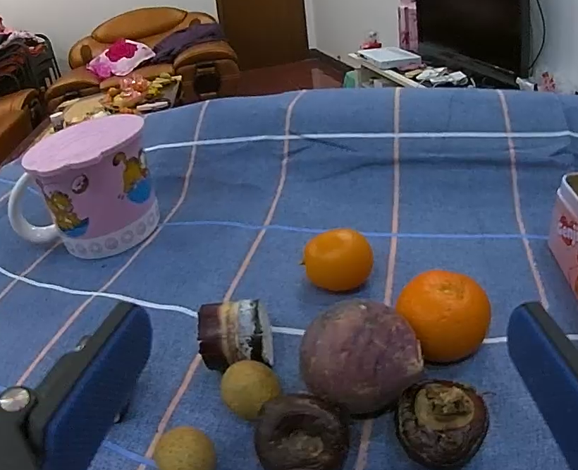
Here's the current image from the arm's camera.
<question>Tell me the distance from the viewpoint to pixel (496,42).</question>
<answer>141 cm</answer>
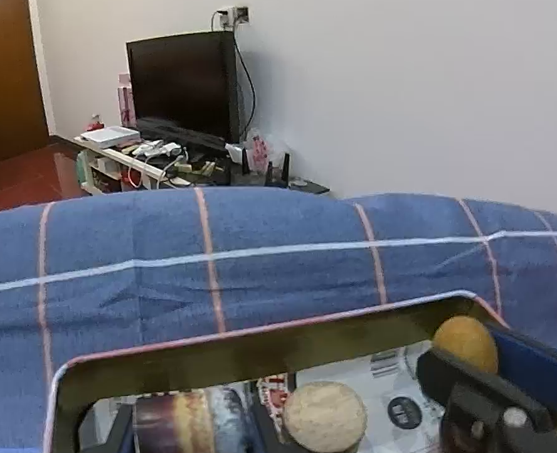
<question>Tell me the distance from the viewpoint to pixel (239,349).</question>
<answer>15 cm</answer>
